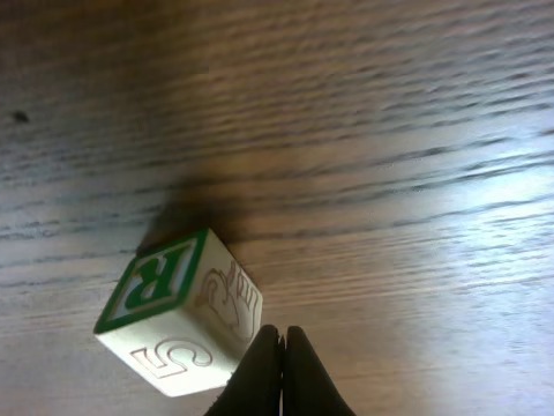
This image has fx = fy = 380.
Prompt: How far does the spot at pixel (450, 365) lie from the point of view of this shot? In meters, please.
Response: Depth: 0.139 meters.

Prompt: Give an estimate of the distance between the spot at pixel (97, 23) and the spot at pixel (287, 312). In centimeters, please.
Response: Straight line: 9.8 centimeters.

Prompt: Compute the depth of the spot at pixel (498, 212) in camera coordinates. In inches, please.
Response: Its depth is about 4.0 inches.

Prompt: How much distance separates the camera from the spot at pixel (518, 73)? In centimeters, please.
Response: Its depth is about 8.1 centimeters.

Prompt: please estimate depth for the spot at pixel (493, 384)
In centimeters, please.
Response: 14.3 centimeters, roughly.

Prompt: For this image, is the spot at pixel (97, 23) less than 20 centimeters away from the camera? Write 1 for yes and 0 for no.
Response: 1

